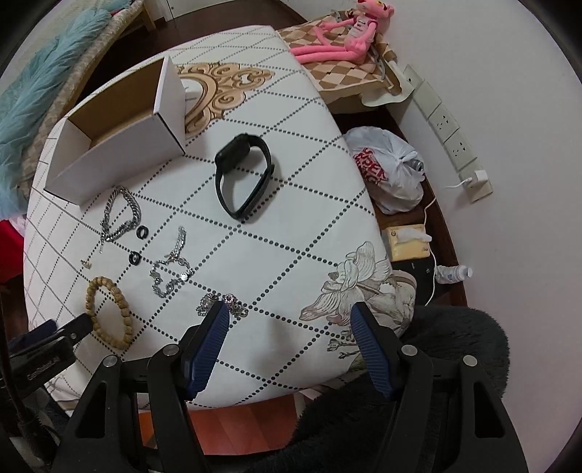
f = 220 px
Input: Depth reading at the point at (354, 193)? Answer in cm.
Output: 19.8
Input: dist the point at (378, 91) to the point at (254, 146)? Answer in cm.
Output: 55.8
Input: Can you see whether the point at (448, 356) or the point at (156, 207) is farther from the camera?
Output: point at (156, 207)
Input: Can you tell me which is farther away, the point at (378, 91) or the point at (254, 146)?
Output: point at (378, 91)
Input: What's the distance to the point at (379, 300) from the camera position? Answer in cm.
Output: 18.1
Input: What's the z-distance of the point at (254, 288) from the camera? Answer in cm.
Output: 18.3
